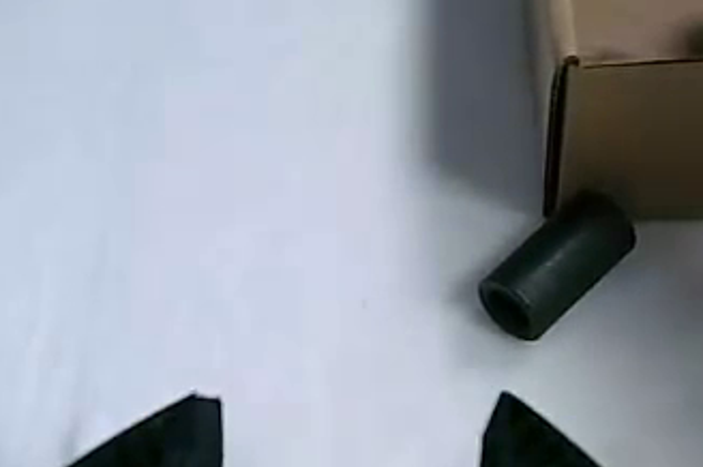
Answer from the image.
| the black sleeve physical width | 17 mm |
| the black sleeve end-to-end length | 38 mm |
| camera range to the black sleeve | 210 mm |
